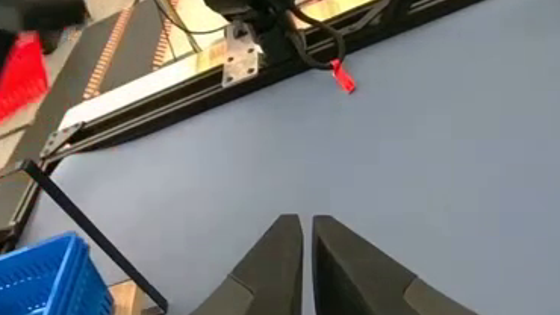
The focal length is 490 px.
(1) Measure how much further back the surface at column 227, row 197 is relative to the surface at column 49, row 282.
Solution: 5.2 inches
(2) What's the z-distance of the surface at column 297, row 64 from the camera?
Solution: 24.6 inches
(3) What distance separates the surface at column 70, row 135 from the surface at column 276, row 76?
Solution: 13.3 inches
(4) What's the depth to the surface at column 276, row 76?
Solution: 24.8 inches
